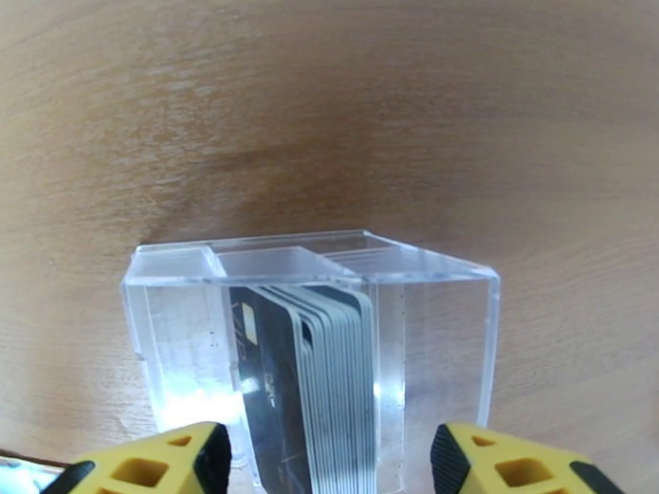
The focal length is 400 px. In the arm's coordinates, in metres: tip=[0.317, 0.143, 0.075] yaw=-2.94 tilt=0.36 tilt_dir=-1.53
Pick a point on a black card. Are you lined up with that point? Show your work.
Black card: at (263, 324)
Spot straight below the gripper: (352, 431)
Offset right in the image ≈ -0.021 m
Offset up in the image ≈ 0.027 m
Image right, in the arm's axes = (cos(yaw), sin(yaw)) = (cos(-2.94), sin(-2.94)) = (-0.980, -0.200)
Image up, in the arm's axes = (-sin(yaw), cos(yaw)) = (0.200, -0.980)
Move = offset right × image right + offset up × image up = -0.021 × (-0.980, -0.200) + 0.027 × (0.200, -0.980) = (0.026, -0.022) m
Target = tip + move = (0.317, 0.143) + (0.026, -0.022) = (0.343, 0.121) m
Distance to move = √(0.026² + (-0.022)²) = 0.034 m
Lined up (within 0.02 m)? 0.034 ≥ 0.02, so no
